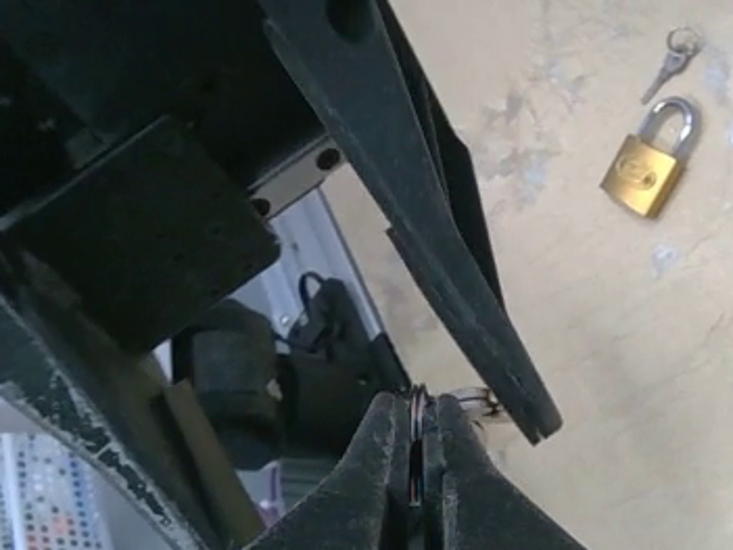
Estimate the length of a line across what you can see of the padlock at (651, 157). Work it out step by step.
Real size ≈ 6.0 cm
Edge pixels: (626, 205), (684, 99)
Size in pixels = √((684 − 626)² + (205 − 99)²) = 121 px
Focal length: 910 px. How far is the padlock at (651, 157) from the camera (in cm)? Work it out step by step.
Distance = focal length × real size ÷ size in pixels = 910 × 6.0 ÷ 121 = 45.1 cm
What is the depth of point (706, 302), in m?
0.422
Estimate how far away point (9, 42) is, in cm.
14.8
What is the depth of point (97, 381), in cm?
15.7
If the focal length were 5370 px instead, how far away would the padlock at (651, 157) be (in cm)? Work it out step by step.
Distance = focal length × real size ÷ size in pixels = 5370 × 6.0 ÷ 121 = 266.3 cm
